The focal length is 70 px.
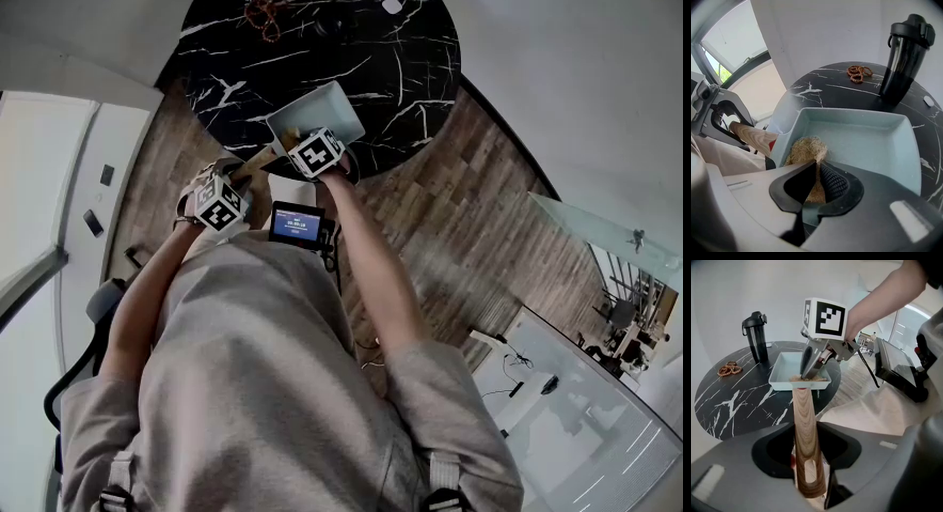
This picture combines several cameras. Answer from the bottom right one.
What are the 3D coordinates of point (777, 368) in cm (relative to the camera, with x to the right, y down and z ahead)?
(-13.3, -6.2, 22.5)

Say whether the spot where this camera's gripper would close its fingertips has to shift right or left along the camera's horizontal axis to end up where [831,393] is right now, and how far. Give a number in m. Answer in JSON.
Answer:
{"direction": "right", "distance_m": 0.052}

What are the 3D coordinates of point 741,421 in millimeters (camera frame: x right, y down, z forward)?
(-161, 81, 103)

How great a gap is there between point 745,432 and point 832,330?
0.830 feet

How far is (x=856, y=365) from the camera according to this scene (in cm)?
230.0

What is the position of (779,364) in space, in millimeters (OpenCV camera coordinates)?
(-141, -84, 251)

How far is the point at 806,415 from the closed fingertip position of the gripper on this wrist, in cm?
1.6

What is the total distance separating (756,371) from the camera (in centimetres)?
22.8

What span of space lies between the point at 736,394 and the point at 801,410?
214mm

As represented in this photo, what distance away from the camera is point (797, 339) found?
95.1cm

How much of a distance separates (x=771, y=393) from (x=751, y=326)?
0.265 m

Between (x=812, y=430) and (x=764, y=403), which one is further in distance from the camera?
(x=764, y=403)

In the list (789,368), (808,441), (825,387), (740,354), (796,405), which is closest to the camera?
(808,441)

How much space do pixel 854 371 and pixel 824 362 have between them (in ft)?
6.857

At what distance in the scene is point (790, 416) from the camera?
0.476 ft

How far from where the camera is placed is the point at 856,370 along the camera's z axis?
2.053 metres

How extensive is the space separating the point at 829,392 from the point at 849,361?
255.1cm

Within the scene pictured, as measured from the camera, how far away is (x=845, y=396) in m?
1.254

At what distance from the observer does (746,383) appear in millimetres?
178

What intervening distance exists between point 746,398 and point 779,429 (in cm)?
17.1

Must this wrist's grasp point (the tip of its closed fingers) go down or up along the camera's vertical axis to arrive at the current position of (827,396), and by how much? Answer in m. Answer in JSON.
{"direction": "up", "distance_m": 0.023}

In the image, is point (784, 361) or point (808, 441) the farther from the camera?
point (784, 361)

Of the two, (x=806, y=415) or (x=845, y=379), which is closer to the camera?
(x=806, y=415)

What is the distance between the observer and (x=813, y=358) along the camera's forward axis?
0.161 m

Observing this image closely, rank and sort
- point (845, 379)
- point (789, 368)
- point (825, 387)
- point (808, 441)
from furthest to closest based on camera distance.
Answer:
point (845, 379), point (789, 368), point (825, 387), point (808, 441)

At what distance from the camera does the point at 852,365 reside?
2249 mm

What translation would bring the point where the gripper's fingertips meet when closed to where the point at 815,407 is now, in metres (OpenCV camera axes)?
(0.006, -0.001, 0.062)
